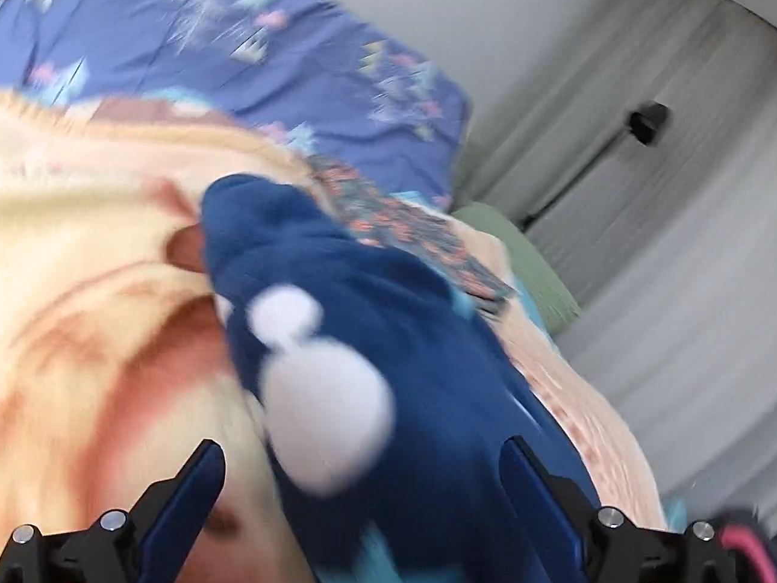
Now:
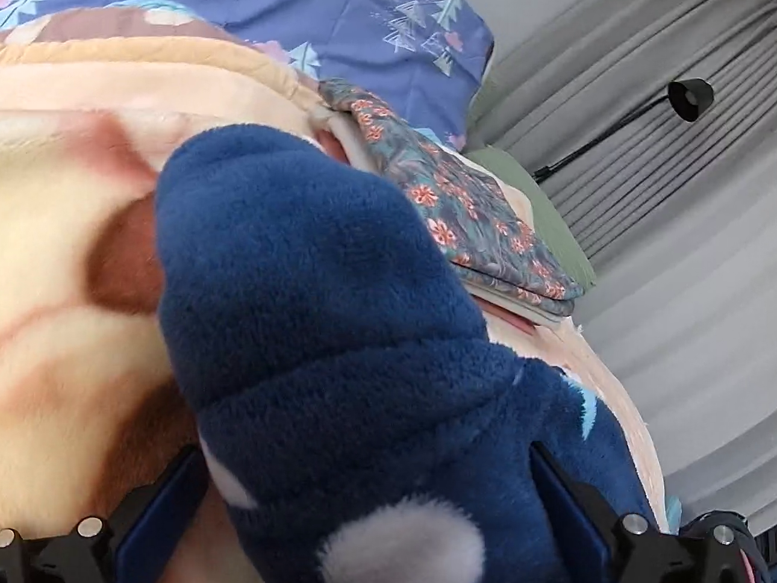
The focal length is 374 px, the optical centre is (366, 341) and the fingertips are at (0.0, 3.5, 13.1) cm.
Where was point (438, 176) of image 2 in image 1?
[380, 216]
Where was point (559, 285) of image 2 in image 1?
[487, 287]
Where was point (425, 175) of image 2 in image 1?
[366, 214]
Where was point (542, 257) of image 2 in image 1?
[473, 269]
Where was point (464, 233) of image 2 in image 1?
[387, 246]
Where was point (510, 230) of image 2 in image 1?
[444, 251]
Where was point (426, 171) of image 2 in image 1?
[369, 212]
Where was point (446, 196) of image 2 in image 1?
[378, 226]
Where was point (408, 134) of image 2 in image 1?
[363, 191]
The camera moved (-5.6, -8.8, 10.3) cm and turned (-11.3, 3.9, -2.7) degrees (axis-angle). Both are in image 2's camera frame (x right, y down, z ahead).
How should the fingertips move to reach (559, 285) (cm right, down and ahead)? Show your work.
In image 1: (487, 287)
Lens distortion: too large to triangulate
Depth ≈ 29.9 cm
Right of the camera ≈ 17.2 cm
Down from the camera ≈ -5.0 cm
From the fingertips = (right, down, depth) − fingertips = (17.2, -5.0, 29.9) − (0.0, 3.5, 13.1) = (17.2, -8.5, 16.8) cm
Between the fingers? no
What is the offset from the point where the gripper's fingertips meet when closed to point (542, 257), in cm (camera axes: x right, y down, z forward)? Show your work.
In image 1: (473, 269)
Lens distortion: too large to triangulate
Depth ≈ 31.2 cm
Right of the camera ≈ 16.3 cm
Down from the camera ≈ -7.7 cm
From the fingertips = (right, down, depth) − fingertips = (16.3, -7.7, 31.2) − (0.0, 3.5, 13.1) = (16.3, -11.2, 18.1) cm
Between the fingers? no
